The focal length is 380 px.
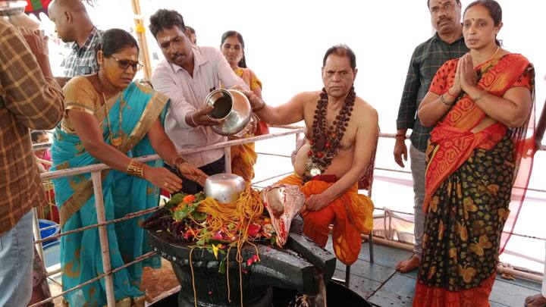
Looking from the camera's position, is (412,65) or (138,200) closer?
(138,200)

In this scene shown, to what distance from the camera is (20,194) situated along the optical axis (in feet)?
4.65

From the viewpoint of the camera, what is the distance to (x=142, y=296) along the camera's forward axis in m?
2.54

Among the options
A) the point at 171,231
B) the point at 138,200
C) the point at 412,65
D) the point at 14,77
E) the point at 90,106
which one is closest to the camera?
the point at 14,77

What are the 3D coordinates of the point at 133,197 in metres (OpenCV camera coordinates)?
(-0.92, 0.29, 2.47)

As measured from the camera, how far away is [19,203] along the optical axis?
141 centimetres

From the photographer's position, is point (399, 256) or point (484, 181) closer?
point (484, 181)

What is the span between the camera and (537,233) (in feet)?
13.5

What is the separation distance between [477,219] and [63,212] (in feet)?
8.32

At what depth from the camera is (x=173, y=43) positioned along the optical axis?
8.64ft

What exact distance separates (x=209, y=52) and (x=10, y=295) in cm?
207

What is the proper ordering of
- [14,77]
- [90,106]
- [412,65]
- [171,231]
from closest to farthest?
[14,77] → [171,231] → [90,106] → [412,65]

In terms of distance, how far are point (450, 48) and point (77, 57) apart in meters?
2.93

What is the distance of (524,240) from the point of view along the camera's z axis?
3982mm

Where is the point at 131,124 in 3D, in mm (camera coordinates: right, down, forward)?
(-873, -178, 2324)

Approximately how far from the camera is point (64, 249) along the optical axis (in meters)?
2.31

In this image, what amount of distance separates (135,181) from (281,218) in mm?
1185

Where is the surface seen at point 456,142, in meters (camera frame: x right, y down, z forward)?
(1.14, -0.07, 2.34)

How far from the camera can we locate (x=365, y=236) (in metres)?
3.86

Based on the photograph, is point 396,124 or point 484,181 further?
point 396,124

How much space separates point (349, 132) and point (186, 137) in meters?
1.20

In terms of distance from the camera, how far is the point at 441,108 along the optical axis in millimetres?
2389

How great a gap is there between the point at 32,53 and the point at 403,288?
2.90 meters
